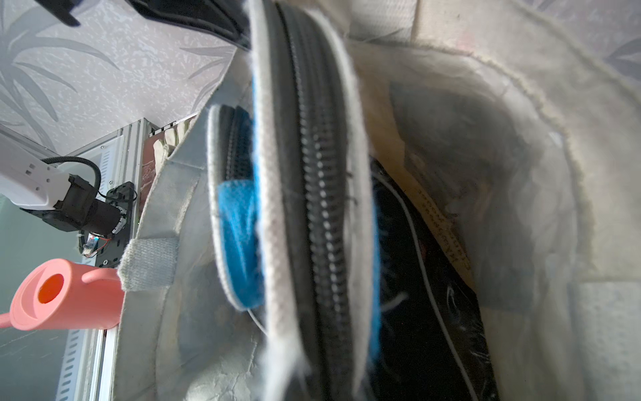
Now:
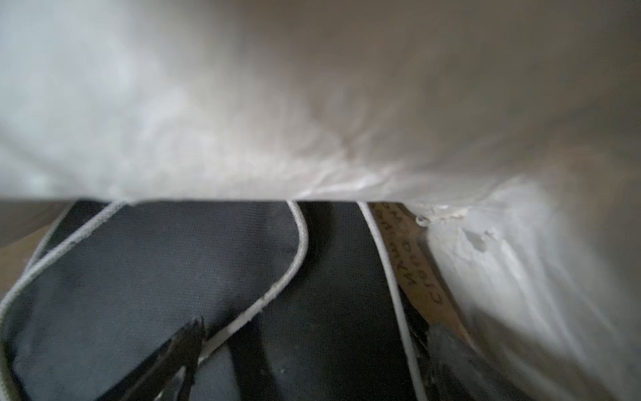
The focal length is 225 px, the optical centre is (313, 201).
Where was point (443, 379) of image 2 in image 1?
on the gripper
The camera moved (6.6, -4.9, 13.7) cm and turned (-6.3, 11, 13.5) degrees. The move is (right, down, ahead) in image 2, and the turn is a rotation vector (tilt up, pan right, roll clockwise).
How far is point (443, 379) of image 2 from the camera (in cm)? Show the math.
In image 1: it moves with the camera, so can't triangulate
Depth by eye ≈ 8.4 cm
